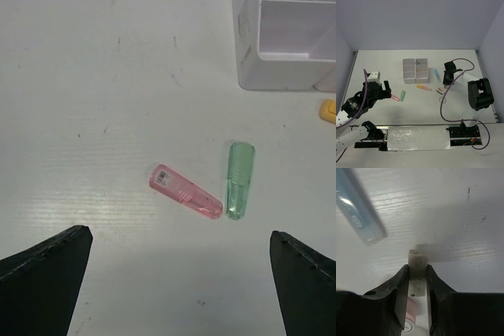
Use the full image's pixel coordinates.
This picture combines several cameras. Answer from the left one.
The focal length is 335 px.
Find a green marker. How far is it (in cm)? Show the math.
Location: (240, 179)
Opposite edges: (235, 219), (242, 142)
Span in the image = √((242 − 235)² + (219 − 142)²) = 77 px
Actual span ≈ 8.6 cm
Depth = focal length × actual span ÷ span in the image = 335 × 8.6 ÷ 77 = 37.4 cm
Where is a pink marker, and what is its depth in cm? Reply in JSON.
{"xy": [185, 191], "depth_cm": 35.5}
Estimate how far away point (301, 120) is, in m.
0.396
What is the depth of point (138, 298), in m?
0.346
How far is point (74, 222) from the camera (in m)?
0.346
